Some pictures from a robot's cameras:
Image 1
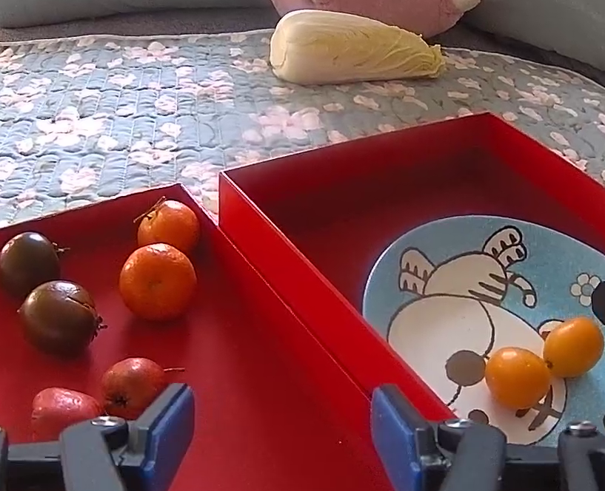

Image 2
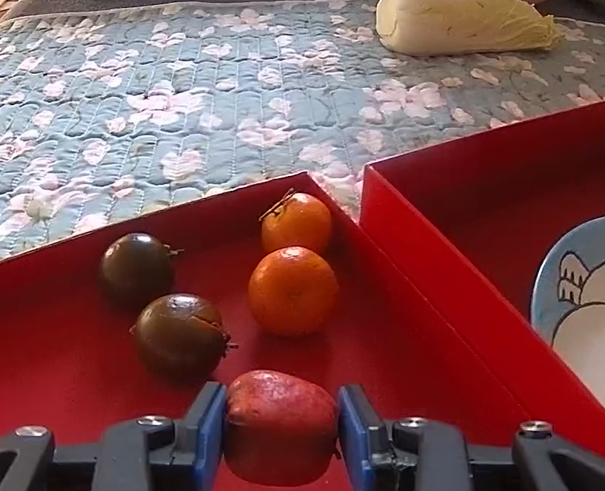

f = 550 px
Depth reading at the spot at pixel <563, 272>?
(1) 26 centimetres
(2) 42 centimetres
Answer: (1) 26 centimetres
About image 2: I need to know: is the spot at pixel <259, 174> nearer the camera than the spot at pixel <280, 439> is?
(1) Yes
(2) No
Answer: (2) No
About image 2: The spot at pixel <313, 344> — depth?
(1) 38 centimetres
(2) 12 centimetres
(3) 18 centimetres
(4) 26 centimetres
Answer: (4) 26 centimetres
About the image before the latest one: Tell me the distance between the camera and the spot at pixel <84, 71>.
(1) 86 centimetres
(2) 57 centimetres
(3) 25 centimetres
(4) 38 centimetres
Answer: (2) 57 centimetres
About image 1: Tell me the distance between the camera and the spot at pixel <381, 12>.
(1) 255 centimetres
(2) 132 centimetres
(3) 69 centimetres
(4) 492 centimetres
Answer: (3) 69 centimetres
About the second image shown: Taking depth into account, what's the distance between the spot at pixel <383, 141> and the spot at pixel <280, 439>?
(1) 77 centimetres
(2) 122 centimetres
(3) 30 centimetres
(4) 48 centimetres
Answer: (3) 30 centimetres
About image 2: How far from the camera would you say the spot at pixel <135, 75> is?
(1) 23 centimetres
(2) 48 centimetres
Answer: (2) 48 centimetres
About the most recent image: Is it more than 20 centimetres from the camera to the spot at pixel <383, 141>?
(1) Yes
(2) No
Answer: (1) Yes
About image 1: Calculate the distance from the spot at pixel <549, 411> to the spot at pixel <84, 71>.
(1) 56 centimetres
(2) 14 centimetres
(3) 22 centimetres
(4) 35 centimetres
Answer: (1) 56 centimetres
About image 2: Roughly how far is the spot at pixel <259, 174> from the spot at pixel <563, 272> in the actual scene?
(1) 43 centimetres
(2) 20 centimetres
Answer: (2) 20 centimetres
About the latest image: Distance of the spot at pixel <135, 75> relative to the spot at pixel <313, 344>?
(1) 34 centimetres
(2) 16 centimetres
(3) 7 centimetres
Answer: (1) 34 centimetres
